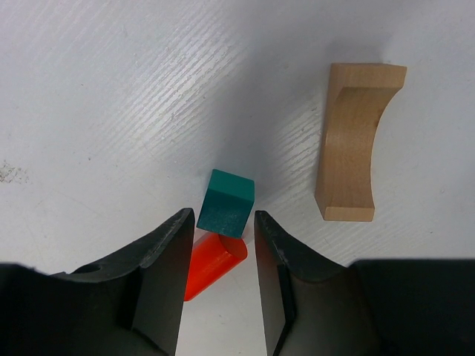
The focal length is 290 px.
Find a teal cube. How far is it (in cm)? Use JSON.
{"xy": [228, 203], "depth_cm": 14.6}
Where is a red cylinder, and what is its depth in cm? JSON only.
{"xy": [220, 252], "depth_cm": 16.3}
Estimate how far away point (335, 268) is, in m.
0.07
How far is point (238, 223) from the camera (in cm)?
15.0
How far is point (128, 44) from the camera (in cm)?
13.9
